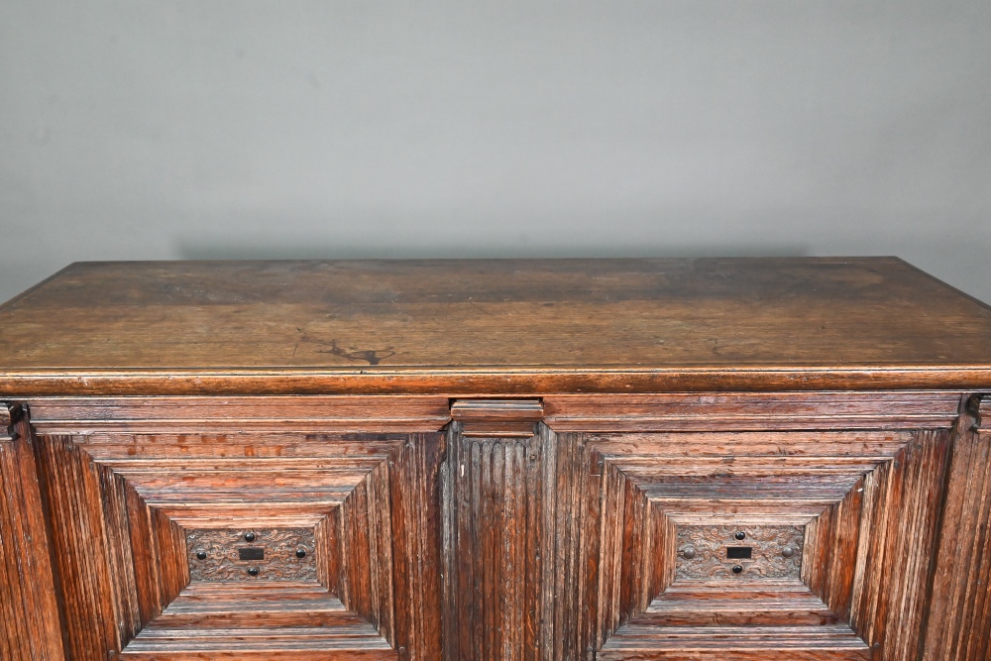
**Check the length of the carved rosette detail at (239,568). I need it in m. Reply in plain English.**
Along its longest axis, the carved rosette detail at (239,568) measures 0.20 meters.

